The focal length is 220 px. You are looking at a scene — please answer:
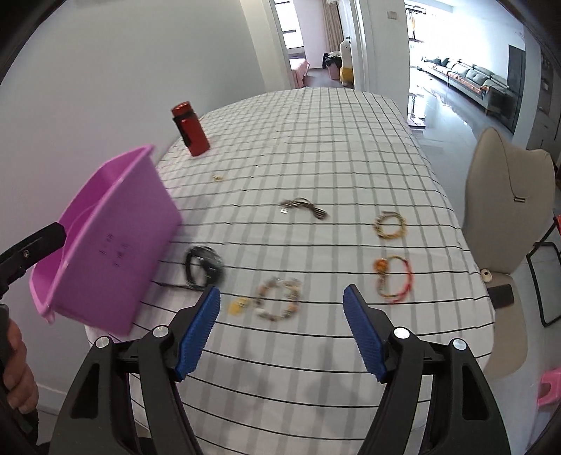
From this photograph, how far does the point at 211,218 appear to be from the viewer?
0.43 m

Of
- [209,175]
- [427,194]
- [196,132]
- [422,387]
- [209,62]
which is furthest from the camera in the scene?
[209,62]

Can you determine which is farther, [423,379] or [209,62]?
[209,62]

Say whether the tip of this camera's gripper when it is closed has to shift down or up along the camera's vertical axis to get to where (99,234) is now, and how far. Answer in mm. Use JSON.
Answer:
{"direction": "up", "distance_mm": 43}

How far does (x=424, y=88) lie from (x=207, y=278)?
5.69 m

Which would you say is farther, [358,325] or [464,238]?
[464,238]

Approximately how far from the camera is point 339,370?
0.741 feet

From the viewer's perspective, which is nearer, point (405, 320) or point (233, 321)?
point (405, 320)

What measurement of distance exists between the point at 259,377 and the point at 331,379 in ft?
0.30

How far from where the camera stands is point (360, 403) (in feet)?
0.63

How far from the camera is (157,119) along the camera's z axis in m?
0.66

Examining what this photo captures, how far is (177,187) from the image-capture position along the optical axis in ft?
1.78

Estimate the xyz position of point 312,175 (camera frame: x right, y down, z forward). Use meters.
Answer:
(0.068, -0.137, 0.449)

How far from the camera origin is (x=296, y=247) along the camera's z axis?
1.143 ft

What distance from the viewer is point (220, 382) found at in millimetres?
239

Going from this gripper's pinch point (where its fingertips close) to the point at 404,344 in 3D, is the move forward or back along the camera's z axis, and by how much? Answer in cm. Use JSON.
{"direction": "back", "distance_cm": 6.6}

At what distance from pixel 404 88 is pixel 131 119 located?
2265 millimetres

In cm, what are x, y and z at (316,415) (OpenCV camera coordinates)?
(4.3, 21.6, 19.4)

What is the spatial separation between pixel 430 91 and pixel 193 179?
5.27 metres

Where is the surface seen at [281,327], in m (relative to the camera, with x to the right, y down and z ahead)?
(0.001, 0.121, 0.275)

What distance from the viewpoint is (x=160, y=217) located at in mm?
375

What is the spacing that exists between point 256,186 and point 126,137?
21.16 inches

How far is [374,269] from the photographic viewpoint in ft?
0.97

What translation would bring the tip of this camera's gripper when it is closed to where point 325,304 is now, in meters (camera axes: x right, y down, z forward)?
(0.059, 0.054, 0.154)

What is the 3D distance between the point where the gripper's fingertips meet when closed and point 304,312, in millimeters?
169

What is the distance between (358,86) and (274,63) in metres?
1.17

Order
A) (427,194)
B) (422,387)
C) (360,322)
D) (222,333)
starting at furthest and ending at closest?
(427,194), (222,333), (422,387), (360,322)
